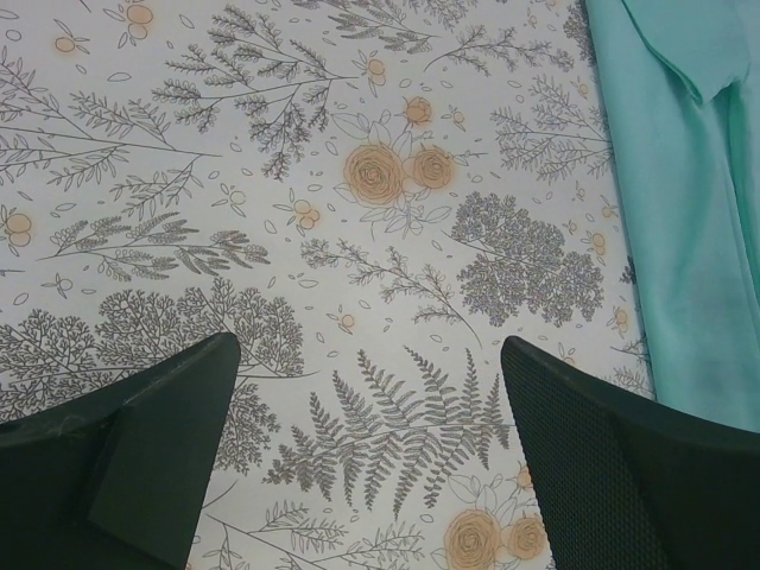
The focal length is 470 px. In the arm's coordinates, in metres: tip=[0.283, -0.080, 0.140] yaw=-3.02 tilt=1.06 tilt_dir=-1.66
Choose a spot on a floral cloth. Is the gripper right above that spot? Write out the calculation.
Floral cloth: at (368, 356)
Where the gripper would land: (292, 349)
Gap right in the picture ≈ 0.046 m
Gap up in the picture ≈ -0.004 m
Picture right, in the arm's axes = (cos(yaw), sin(yaw)) = (cos(-3.02), sin(-3.02)) = (-0.993, -0.121)
Picture up, in the arm's axes = (-sin(yaw), cos(yaw)) = (0.121, -0.993)
Move = gap right · picture right + gap up · picture up = 0.046 · (-0.993, -0.121) + (-0.004) · (0.121, -0.993) = (-0.046, -0.002) m
Goal = tip + move = (0.283, -0.080) + (-0.046, -0.002) = (0.237, -0.082) m
Length of the move = √((-0.046)² + (-0.002)²) = 0.046 m
Lined up (within 0.02 m)? 0.046 ≥ 0.02, so no
